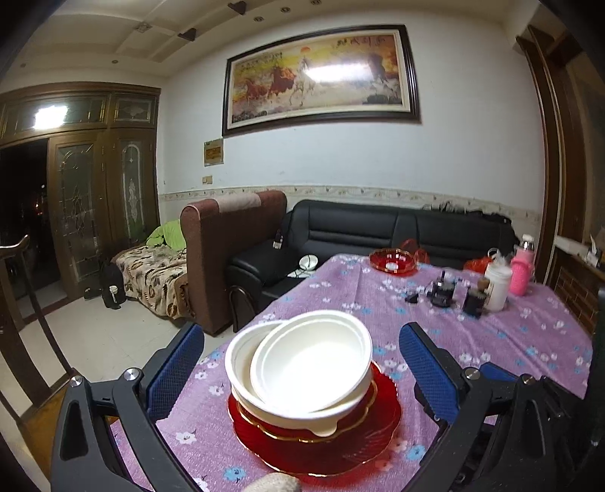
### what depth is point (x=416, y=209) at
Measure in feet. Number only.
5.1

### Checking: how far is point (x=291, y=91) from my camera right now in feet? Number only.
5.7

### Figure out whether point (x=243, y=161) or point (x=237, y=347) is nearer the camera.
point (x=237, y=347)

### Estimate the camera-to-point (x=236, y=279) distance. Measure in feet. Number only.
4.8

